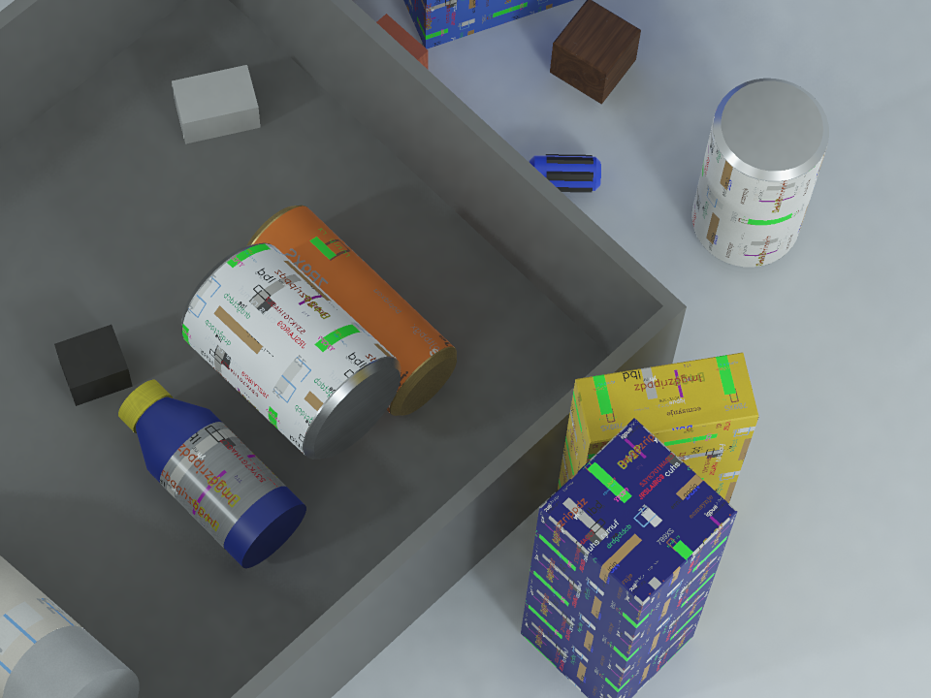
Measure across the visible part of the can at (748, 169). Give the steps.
Actual size ≈ 6.5 cm
Edge pixels: (705, 155), (812, 190)
Apparent size = √((812 - 705)² + (190 - 155)²) = 113 px
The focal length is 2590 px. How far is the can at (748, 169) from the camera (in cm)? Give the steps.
Distance = focal length · actual size / apparent size = 2590 · 6.5 / 113 = 149.0 cm
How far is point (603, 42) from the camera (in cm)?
157.8
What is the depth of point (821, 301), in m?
1.556
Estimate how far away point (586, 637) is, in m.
1.372
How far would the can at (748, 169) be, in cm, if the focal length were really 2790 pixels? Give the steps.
Distance = focal length · actual size / apparent size = 2790 · 6.5 / 113 = 160.5 cm
